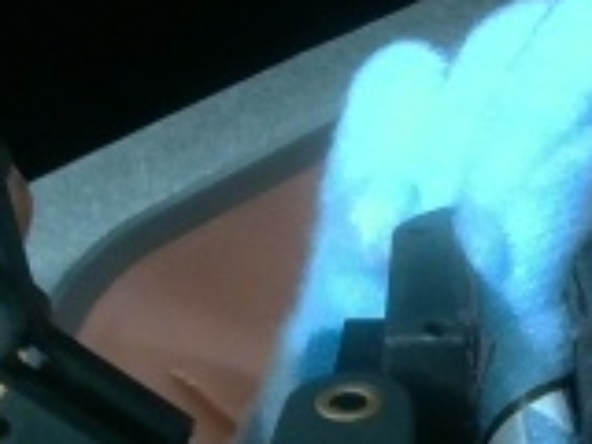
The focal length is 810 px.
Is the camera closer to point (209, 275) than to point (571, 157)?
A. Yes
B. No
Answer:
B.
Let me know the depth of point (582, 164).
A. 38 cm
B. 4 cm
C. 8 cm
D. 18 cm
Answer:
C.
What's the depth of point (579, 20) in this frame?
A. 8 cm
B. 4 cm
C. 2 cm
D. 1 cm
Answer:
A.
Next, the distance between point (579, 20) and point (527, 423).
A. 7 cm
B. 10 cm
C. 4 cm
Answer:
C.
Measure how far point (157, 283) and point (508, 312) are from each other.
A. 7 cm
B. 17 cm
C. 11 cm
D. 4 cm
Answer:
B.
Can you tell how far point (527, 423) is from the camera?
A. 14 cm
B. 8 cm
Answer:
B.
